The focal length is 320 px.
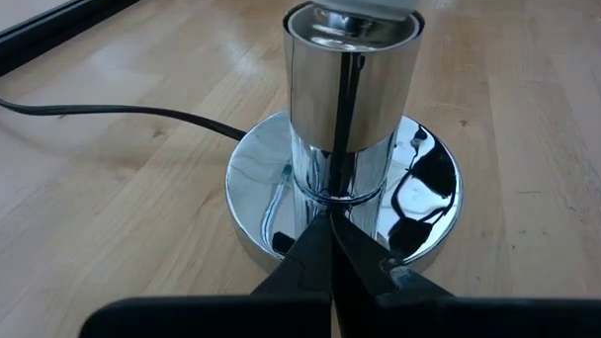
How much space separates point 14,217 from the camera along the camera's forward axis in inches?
5.61

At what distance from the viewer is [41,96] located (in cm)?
22.0

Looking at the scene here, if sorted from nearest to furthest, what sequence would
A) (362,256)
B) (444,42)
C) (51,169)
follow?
(362,256) < (51,169) < (444,42)

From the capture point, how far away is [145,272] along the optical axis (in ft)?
0.401

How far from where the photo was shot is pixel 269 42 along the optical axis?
263mm

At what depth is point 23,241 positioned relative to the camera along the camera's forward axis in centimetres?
13.4

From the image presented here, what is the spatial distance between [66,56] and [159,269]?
0.235 meters

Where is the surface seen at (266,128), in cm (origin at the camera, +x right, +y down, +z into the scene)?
(-1.7, -2.0, 15.7)

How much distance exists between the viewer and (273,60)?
0.794ft

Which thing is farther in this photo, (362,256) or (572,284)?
(572,284)

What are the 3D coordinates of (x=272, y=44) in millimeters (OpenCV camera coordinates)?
(-23, -100, 259)

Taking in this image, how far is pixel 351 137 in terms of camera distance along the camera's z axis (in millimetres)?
91

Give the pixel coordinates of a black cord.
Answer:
(110, 109)

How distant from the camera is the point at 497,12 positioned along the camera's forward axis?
0.903 ft

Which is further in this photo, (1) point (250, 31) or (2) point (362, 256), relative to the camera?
(1) point (250, 31)

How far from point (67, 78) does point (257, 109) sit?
152 mm

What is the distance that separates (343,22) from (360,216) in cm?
6.4

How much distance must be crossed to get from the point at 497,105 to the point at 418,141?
0.254 ft
